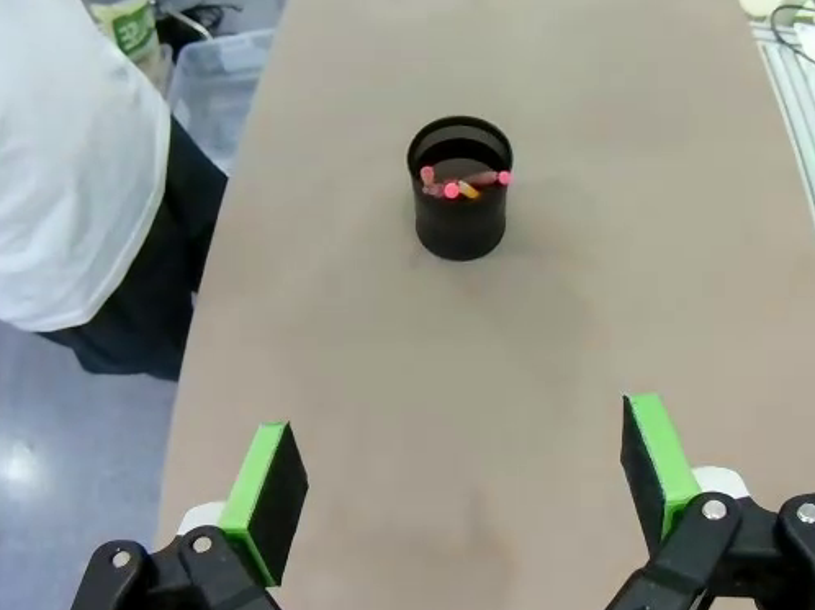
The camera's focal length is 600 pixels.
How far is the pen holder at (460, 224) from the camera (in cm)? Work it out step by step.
Actual size ≈ 12.1 cm
Edge pixels: (459, 116), (459, 259)
Size in pixels = 259 − 116 = 143 px
Distance = focal length × actual size ÷ size in pixels = 600 × 12.1 ÷ 143 = 50.8 cm
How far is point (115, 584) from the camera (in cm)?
8.7
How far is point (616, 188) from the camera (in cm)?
55.6
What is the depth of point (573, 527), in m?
0.418
